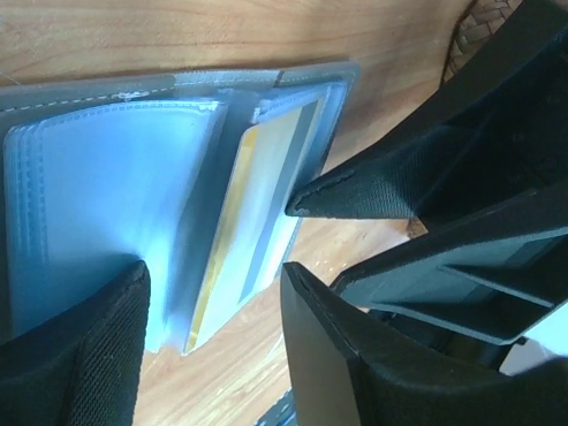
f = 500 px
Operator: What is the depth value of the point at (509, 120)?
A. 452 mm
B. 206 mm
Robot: B
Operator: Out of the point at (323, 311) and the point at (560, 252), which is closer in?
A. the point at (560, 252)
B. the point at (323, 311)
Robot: B
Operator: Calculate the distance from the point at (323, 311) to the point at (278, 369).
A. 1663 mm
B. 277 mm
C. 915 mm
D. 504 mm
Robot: B
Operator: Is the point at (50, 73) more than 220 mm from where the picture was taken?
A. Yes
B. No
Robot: B
